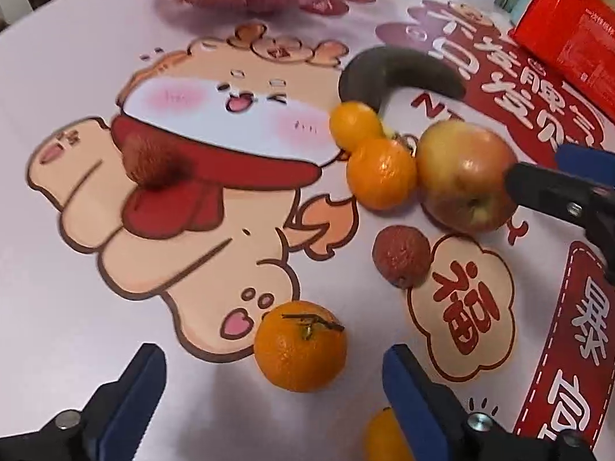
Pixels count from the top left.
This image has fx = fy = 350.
**Question:** On a centred gripper, which side is a bumper pad against the lychee least needed, right or left?
**Answer:** left

**Question:** If the lychee were pushed directly toward the centre of the photo, which way would it move in the image, left or right?
**Answer:** left

